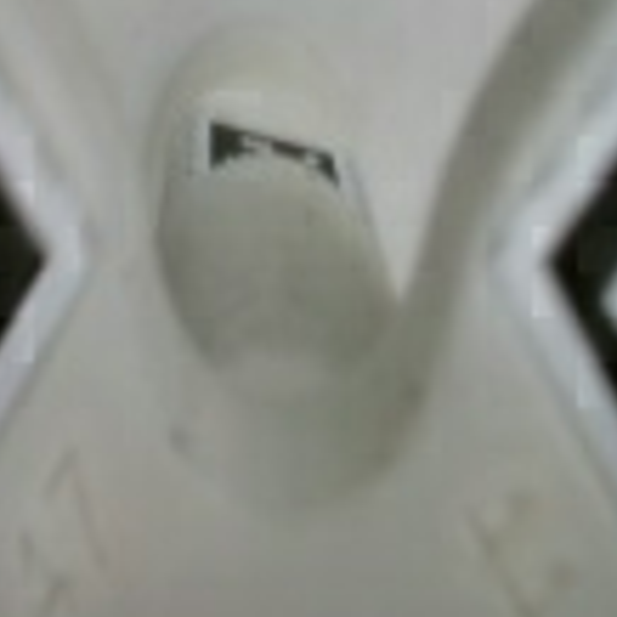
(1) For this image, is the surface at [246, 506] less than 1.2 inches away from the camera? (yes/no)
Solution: no
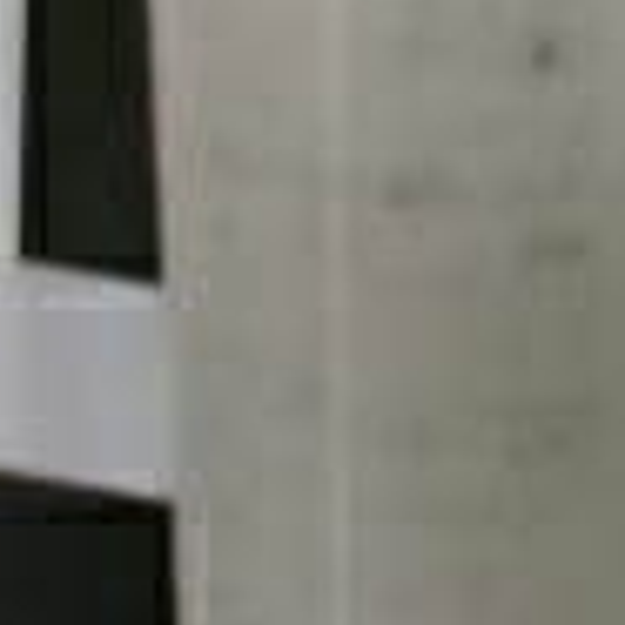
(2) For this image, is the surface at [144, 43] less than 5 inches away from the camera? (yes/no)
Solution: yes
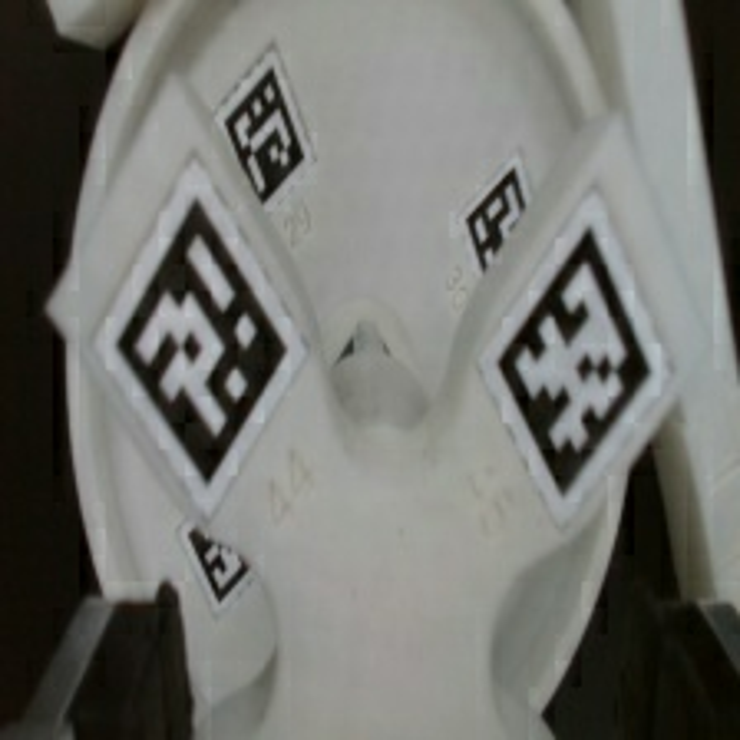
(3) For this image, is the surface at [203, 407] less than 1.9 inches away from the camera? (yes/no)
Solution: no
